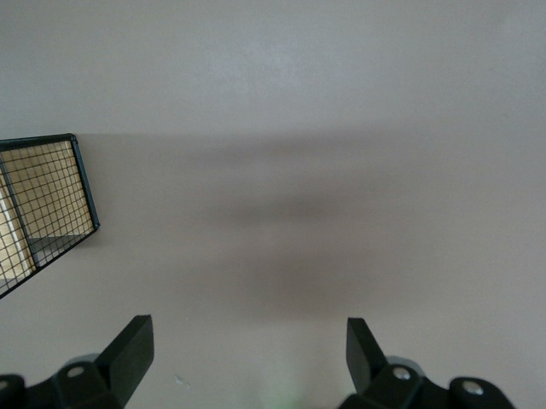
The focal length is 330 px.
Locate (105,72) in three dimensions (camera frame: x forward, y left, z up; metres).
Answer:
(0.475, 0.246, 0.194)

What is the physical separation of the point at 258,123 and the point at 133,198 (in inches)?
9.30

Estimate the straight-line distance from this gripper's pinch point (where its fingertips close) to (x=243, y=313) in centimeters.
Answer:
45.8

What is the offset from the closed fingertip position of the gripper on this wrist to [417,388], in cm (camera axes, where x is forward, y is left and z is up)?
(-6.6, -5.3, 0.5)

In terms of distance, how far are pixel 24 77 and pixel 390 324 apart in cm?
71.6

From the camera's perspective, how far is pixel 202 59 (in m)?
0.47

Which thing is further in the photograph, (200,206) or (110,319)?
(110,319)

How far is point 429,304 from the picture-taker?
1.936ft

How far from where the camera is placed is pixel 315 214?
539mm

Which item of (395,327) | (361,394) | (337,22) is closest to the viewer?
(361,394)

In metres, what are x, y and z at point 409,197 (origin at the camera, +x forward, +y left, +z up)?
(0.529, -0.216, 0.014)

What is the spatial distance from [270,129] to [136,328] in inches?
15.81

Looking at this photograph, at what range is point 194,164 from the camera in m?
0.52

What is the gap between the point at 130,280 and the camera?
580mm

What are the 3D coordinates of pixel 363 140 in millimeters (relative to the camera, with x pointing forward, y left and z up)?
(502, -135, 100)

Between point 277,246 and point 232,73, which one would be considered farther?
point 277,246

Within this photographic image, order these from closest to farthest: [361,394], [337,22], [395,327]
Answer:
[361,394]
[337,22]
[395,327]

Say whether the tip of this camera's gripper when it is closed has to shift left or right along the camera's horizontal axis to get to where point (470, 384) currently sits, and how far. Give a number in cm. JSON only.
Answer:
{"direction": "right", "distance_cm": 6.8}

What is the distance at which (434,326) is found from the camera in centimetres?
60.5

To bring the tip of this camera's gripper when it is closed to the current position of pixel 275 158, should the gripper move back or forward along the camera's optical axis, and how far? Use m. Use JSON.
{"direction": "forward", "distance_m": 0.347}

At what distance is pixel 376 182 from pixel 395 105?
0.12 metres

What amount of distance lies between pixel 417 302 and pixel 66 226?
1.936 ft

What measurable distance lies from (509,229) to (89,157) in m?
0.69

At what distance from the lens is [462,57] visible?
1.525ft

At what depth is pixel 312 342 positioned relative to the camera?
24.28 inches

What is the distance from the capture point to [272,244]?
556 mm
